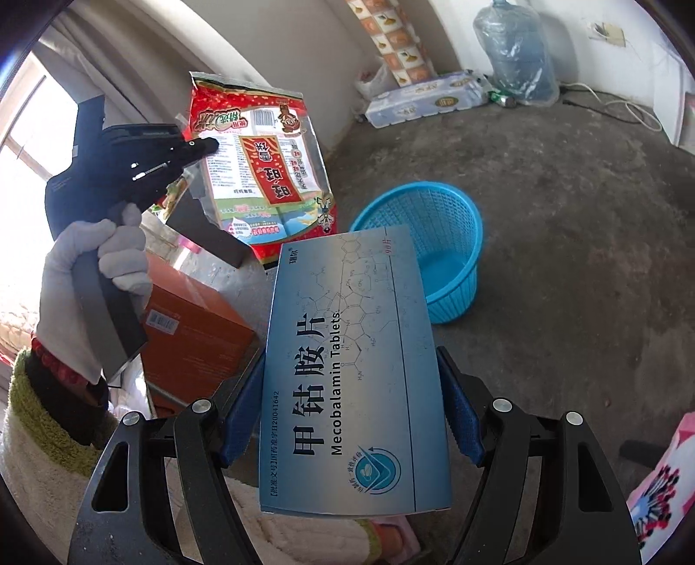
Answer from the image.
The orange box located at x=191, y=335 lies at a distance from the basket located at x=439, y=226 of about 0.739 m.
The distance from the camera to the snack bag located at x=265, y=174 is 0.258 m.
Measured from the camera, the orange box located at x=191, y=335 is 0.686 m away.
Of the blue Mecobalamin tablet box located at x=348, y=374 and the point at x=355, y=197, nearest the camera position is the blue Mecobalamin tablet box located at x=348, y=374.
